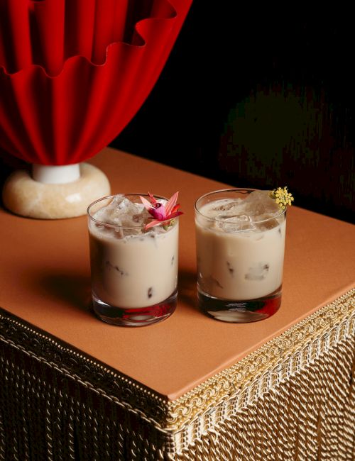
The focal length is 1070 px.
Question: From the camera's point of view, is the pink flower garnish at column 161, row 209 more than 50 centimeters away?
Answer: Yes

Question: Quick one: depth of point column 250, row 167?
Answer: Approx. 140.0 centimeters

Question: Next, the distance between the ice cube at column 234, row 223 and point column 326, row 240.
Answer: Approx. 24.6 centimeters

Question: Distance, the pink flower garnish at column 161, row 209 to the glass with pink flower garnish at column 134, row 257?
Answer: Approx. 5.0 centimeters

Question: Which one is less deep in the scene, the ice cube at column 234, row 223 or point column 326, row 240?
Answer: The ice cube at column 234, row 223

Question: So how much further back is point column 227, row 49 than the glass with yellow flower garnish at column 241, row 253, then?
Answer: Approx. 38.4 centimeters

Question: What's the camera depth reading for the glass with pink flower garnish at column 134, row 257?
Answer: Approx. 96.7 centimeters

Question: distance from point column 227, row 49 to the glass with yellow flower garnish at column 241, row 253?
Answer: Approx. 46.0 centimeters

